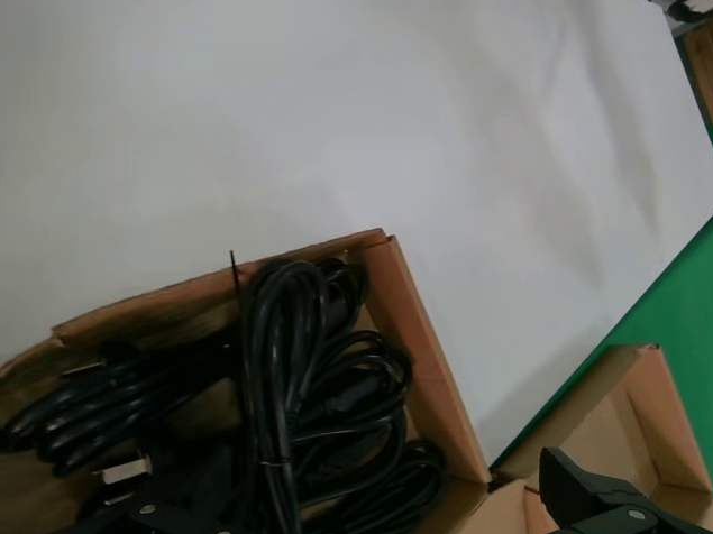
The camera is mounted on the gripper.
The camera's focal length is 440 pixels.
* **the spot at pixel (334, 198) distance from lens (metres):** 0.319
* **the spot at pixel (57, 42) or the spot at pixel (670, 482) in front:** spot at pixel (57, 42)
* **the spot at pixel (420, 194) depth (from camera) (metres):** 0.365
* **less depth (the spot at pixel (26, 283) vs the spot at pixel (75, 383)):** spot at pixel (75, 383)
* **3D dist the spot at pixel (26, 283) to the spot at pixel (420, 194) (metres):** 0.271
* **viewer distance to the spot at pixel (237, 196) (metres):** 0.280
